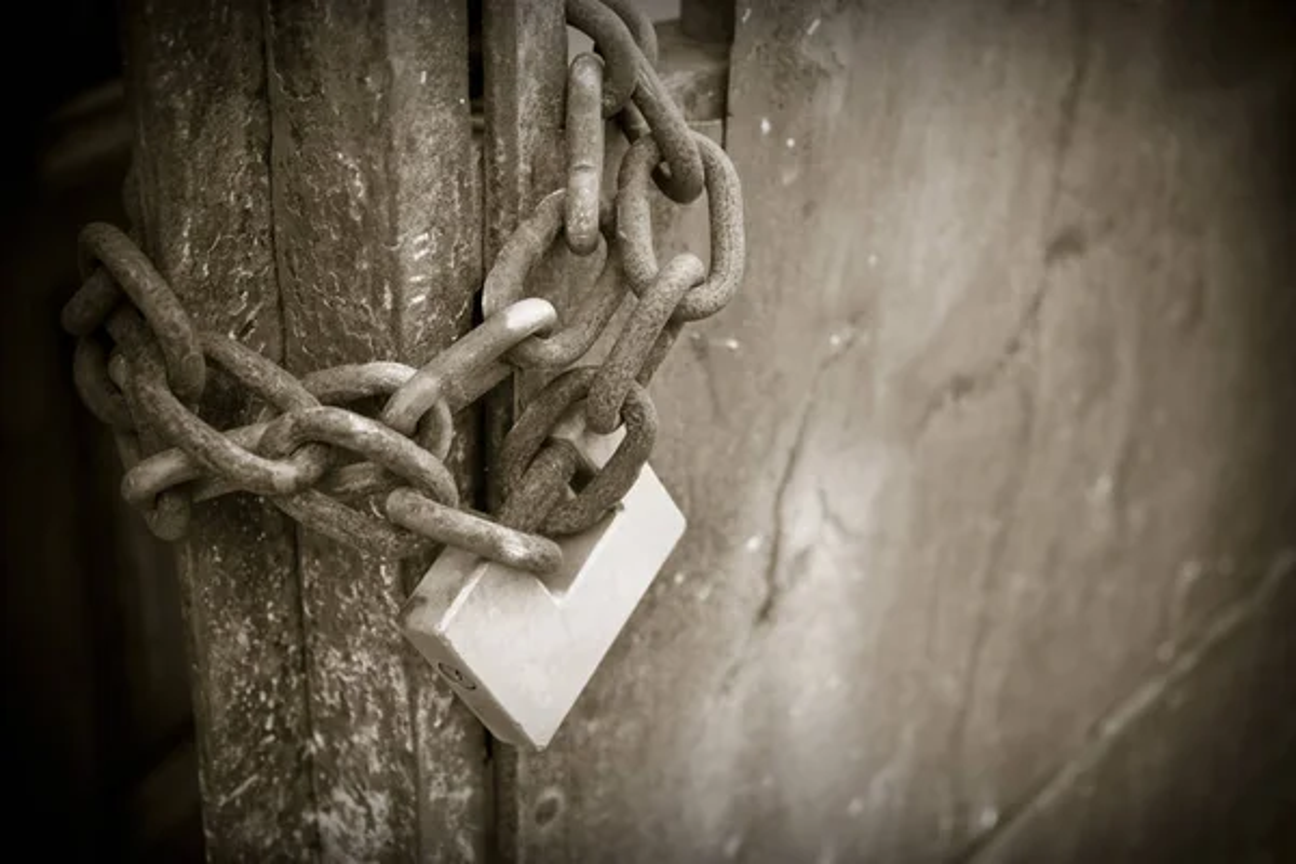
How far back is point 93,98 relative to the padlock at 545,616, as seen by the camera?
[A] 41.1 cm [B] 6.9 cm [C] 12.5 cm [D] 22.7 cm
[B]
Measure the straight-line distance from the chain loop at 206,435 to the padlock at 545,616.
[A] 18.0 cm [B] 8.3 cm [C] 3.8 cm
[B]
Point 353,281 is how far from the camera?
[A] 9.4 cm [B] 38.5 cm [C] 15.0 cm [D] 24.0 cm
[B]
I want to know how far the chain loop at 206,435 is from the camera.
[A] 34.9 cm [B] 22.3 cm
[A]
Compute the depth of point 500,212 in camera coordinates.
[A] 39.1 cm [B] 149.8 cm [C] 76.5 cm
[A]
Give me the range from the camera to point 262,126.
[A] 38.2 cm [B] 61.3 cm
[A]
